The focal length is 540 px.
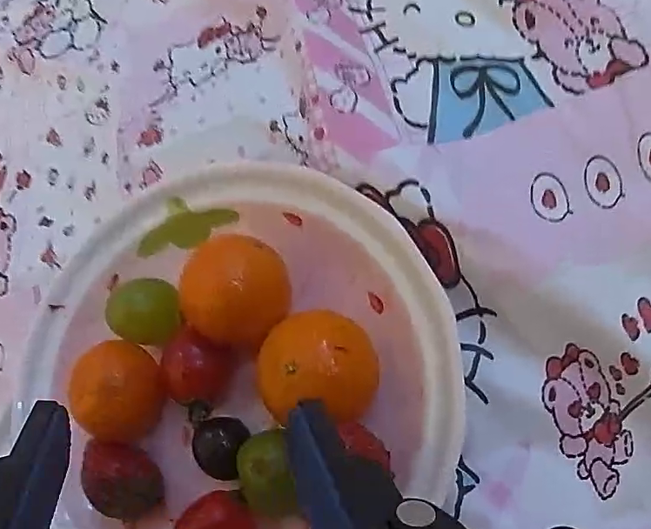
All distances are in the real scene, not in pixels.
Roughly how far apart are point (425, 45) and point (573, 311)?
122mm

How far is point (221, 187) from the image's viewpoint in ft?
0.739

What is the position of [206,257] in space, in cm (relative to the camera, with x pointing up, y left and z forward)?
(0.2, 4.4, 19.6)

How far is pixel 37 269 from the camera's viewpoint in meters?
0.249

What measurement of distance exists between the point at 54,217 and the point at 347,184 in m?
0.164

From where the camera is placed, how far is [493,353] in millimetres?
179

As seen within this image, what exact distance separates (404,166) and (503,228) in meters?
0.041

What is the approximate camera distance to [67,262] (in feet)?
0.772

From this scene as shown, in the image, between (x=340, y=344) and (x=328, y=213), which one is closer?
(x=340, y=344)

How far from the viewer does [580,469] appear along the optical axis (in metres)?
0.159

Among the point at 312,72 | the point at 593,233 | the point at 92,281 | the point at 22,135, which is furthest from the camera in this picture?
the point at 22,135

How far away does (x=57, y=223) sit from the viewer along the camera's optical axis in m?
0.259

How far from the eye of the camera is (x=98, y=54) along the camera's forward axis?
30.2 cm

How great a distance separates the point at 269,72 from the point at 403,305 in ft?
0.416

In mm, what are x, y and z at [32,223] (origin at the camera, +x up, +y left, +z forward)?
(24, 160, 264)

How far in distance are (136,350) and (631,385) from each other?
0.620 ft

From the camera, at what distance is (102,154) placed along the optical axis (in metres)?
0.264

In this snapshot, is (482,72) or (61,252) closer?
(482,72)

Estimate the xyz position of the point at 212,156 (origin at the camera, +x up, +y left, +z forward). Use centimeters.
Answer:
(4.9, 4.9, 23.3)

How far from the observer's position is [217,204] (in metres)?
0.227

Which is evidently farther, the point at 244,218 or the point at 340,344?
the point at 244,218

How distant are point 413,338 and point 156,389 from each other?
105mm

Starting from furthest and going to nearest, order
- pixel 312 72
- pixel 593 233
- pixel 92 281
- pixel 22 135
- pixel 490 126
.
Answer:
pixel 22 135 → pixel 92 281 → pixel 312 72 → pixel 490 126 → pixel 593 233
